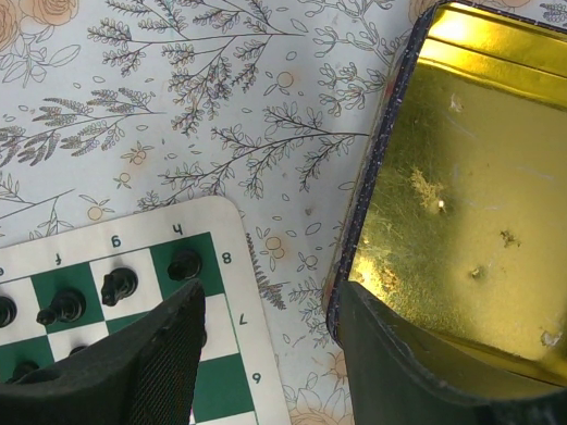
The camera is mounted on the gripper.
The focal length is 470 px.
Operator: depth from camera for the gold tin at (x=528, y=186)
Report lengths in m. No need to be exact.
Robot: 0.27 m
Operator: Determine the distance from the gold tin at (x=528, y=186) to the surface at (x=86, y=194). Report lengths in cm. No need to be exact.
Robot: 25 cm
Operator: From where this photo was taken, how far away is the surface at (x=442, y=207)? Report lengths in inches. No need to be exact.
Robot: 11 in
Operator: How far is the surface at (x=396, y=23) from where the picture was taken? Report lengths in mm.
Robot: 270 mm
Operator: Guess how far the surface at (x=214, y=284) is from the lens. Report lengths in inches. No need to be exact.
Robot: 11 in
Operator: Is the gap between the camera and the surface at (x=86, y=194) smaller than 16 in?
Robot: yes
